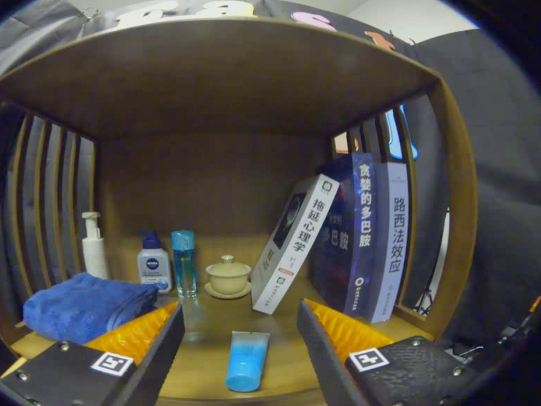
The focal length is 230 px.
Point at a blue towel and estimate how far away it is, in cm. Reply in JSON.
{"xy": [86, 305], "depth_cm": 21.3}
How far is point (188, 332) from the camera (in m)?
0.268
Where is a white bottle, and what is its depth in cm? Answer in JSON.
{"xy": [155, 270], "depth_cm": 41.3}
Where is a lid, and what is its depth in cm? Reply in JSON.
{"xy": [226, 269], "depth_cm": 40.1}
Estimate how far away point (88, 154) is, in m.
0.415
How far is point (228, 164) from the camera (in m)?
0.490
